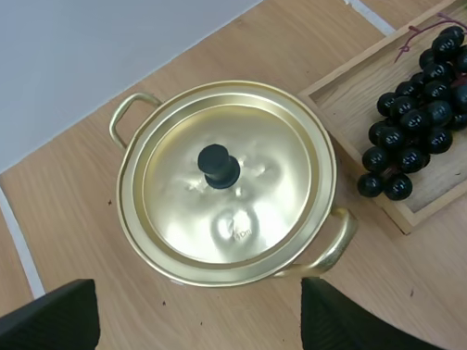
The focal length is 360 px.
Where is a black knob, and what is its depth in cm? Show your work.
Location: (221, 169)
Opposite edges: (206, 147), (231, 184)
Span in pixels = √((231 − 206)² + (184 − 147)²) = 45 px
True span ≈ 3.3 cm
Depth = focal length × true span / span in pixels = 360 × 3.3 / 45 = 26.4 cm
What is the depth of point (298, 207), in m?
0.26
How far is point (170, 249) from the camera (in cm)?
27.0
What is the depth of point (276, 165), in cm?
27.1
